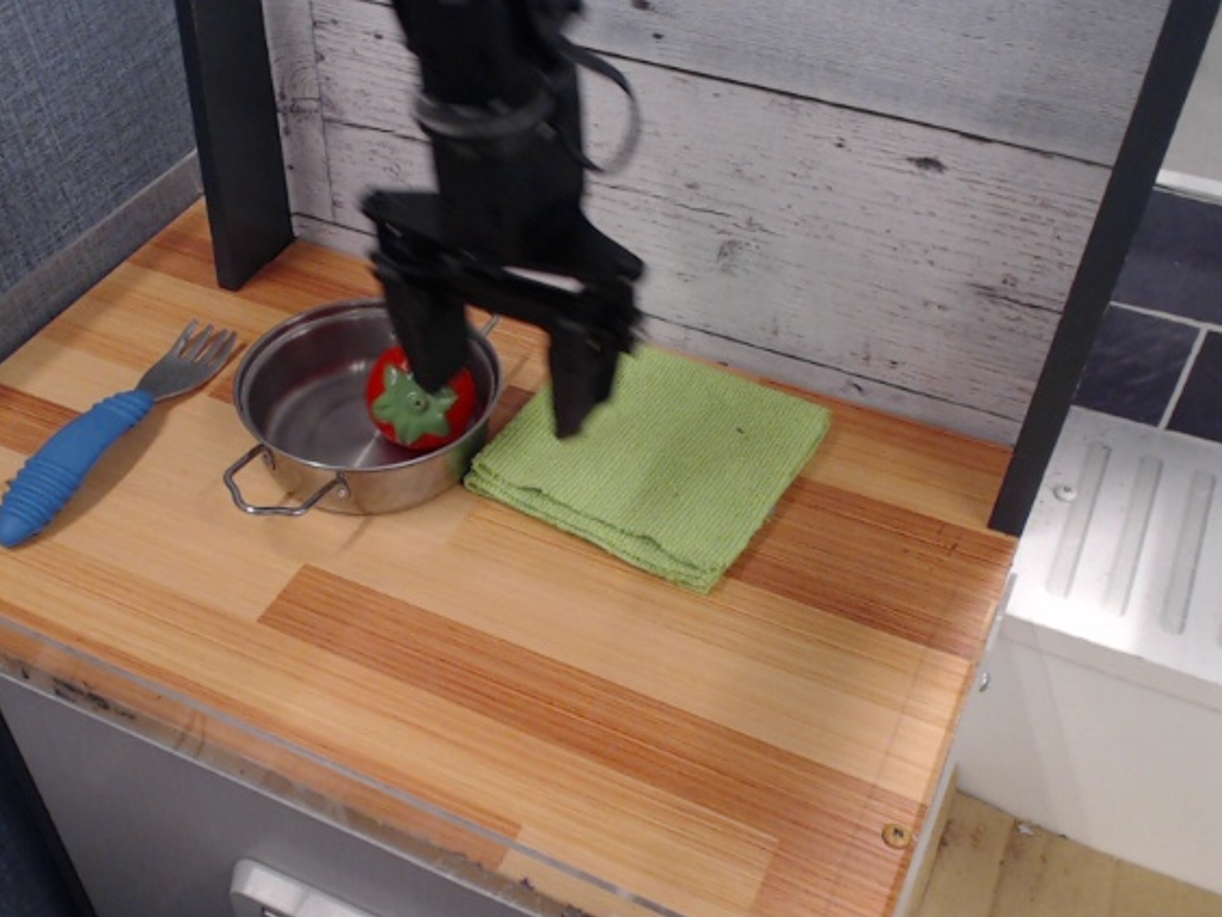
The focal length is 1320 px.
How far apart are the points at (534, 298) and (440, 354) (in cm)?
5.5
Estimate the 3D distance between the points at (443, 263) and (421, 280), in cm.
0.9
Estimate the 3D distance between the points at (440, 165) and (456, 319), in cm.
7.7
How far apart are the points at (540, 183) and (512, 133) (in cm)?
3.0
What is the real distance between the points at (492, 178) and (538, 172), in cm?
1.9
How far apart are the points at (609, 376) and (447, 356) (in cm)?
6.2
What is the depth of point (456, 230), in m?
0.41
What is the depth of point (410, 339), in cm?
44.8
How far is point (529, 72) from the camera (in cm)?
37.7
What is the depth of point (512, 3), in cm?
35.6
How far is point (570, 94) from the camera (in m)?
0.40
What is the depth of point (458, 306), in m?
0.46
